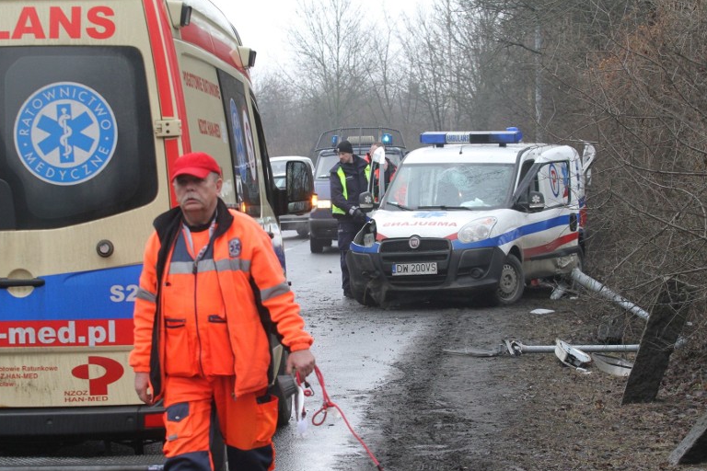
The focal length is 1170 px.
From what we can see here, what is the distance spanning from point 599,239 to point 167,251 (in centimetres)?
884

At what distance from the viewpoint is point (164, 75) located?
525 centimetres

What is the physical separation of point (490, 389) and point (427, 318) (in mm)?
4309

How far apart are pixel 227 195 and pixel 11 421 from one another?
5.65 ft

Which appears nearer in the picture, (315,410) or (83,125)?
(83,125)

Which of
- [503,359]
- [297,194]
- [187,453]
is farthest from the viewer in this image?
[503,359]

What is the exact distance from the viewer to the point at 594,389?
28.5 feet

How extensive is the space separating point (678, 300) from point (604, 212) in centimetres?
219

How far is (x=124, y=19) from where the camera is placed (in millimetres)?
5221

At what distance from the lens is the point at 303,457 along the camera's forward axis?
268 inches

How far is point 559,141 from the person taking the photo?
993cm

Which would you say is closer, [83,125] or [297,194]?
[83,125]

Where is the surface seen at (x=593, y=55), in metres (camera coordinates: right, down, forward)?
(2.46, -1.85, 11.99)

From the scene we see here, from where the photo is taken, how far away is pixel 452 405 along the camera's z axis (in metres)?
8.34

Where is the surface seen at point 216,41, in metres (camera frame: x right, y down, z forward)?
(-0.76, -1.08, 6.47)

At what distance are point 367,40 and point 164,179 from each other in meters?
55.8

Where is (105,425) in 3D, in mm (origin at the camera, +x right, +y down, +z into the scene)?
(-1103, 846, 5174)

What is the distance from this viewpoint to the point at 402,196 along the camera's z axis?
15.0 m

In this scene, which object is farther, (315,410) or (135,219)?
(315,410)

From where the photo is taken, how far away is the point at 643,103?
8507mm

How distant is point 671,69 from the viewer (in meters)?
8.02

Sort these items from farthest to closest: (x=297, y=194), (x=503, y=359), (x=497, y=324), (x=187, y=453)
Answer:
(x=497, y=324), (x=503, y=359), (x=297, y=194), (x=187, y=453)

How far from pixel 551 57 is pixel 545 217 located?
2.38m
